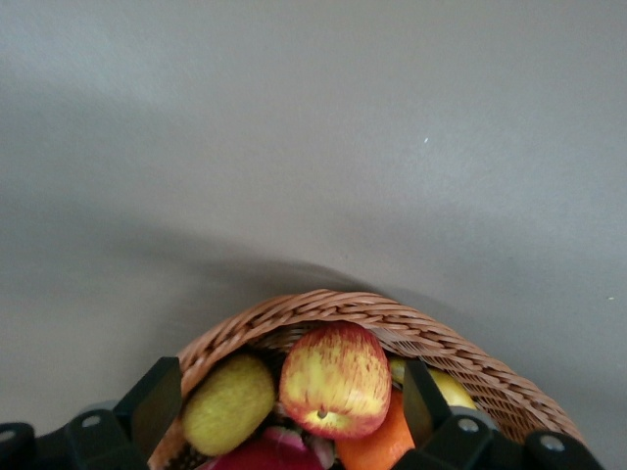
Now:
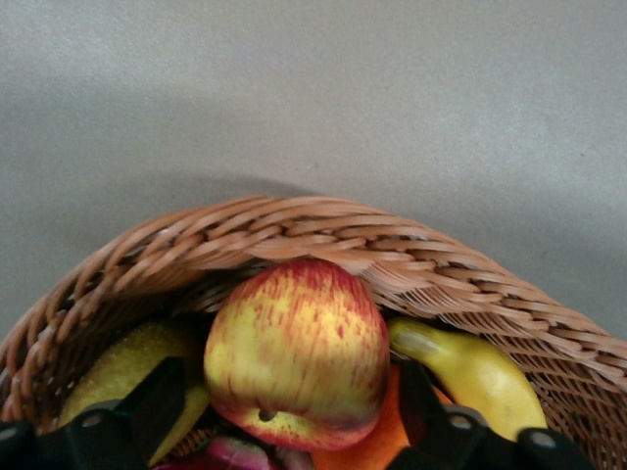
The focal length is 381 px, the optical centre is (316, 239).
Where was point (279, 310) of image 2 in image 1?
[335, 355]
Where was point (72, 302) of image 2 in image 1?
[215, 346]
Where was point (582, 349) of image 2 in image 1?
[500, 381]
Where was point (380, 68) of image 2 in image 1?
[390, 202]
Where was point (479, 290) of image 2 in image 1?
[443, 346]
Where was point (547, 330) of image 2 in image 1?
[481, 370]
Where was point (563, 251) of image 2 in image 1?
[499, 316]
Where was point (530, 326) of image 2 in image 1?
[472, 368]
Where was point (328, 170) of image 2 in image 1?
[354, 261]
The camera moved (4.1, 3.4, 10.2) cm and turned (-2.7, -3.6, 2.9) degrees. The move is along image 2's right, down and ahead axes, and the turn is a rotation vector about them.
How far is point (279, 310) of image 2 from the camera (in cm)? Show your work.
Same point in image 1: (335, 355)
Lens distortion: small
With the camera's turn undone = (335, 355) rotated by (2.7, 3.6, -2.9) degrees = (364, 335)
Parallax in x = 364 − 279 = 85 px
Pixels from centre = 364 − 316 = 48 px
Depth = (focal length × move right − pixels from centre × move ahead) / parallax = (381 × 4.1 − 48 × 10.2) / 85 = (1562.1 − 489.6) / 85 = 1072.5 / 85 = 12.6 cm
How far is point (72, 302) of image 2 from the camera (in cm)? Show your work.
Same point in image 1: (215, 346)
Lens distortion: small
With the camera's turn undone = (215, 346) rotated by (2.7, 3.6, -2.9) degrees = (246, 330)
Parallax in x = 246 − 72 = 174 px
Pixels from centre = 246 − 316 = -70 px
Depth = (focal length × move right − pixels from centre × move ahead) / parallax = (381 × 4.1 − (-70) × 10.2) / 174 = (1562.1 − (-714)) / 174 = 2276.1 / 174 = 13.1 cm
